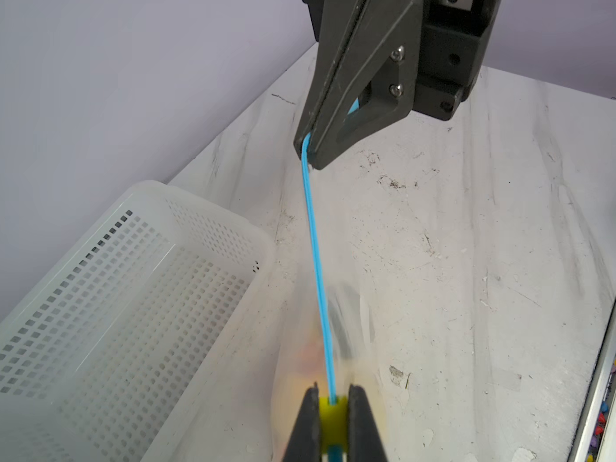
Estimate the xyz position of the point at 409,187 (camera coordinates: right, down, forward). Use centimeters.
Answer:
(17.4, -6.9, 49.2)

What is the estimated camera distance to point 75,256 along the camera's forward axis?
426mm

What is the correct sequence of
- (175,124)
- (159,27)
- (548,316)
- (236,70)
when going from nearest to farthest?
(548,316) < (159,27) < (175,124) < (236,70)

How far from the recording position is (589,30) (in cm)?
49.6

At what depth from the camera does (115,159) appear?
551 mm

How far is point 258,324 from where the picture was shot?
0.432m

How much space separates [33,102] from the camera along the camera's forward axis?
1.462ft

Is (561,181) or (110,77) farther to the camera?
(110,77)

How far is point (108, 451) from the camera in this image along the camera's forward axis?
15.37 inches

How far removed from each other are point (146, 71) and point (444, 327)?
0.598 meters

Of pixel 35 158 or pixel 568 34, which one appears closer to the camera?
pixel 35 158

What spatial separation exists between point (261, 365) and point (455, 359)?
251mm

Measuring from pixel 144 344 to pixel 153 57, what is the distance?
1.409ft

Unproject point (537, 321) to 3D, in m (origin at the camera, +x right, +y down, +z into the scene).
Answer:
(0.294, 0.109, 0.352)

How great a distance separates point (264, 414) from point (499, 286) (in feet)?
1.134

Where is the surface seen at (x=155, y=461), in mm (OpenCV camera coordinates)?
(-139, 200, 287)

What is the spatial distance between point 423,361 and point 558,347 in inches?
6.47

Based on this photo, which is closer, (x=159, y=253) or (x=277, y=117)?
(x=159, y=253)

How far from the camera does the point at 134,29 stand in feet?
1.615

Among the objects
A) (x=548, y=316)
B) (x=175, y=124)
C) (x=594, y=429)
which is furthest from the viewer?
(x=175, y=124)

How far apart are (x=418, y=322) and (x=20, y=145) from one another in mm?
592

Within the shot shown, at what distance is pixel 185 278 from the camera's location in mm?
489

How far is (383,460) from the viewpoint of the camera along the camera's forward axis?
0.063 m
